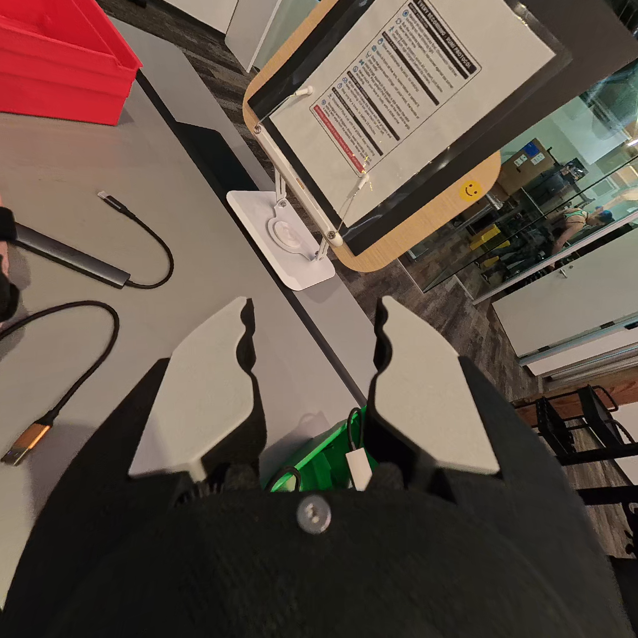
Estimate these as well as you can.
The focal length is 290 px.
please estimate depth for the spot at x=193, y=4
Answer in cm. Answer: It's about 242.1 centimetres away.
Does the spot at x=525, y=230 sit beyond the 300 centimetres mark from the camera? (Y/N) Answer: Y
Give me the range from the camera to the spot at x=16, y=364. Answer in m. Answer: Approximately 0.243 metres.
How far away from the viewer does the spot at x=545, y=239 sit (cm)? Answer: Estimated at 399.9 centimetres.
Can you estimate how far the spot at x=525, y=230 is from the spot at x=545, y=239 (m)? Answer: Roughly 0.419 metres.
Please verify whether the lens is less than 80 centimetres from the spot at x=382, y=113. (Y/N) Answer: Y
